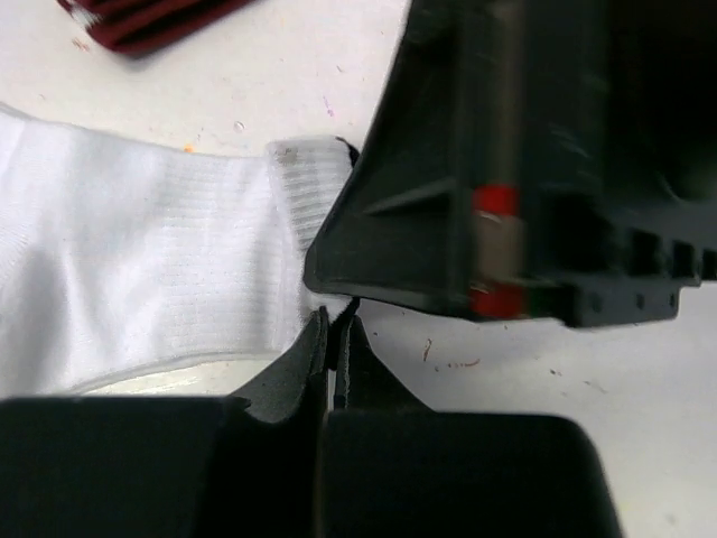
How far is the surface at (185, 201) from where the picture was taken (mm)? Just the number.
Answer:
161
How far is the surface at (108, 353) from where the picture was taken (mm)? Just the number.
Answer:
146
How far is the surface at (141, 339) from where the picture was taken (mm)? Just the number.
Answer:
149
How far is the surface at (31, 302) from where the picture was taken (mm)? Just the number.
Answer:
143
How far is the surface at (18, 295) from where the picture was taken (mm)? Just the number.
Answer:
143
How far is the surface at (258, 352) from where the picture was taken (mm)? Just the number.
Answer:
156
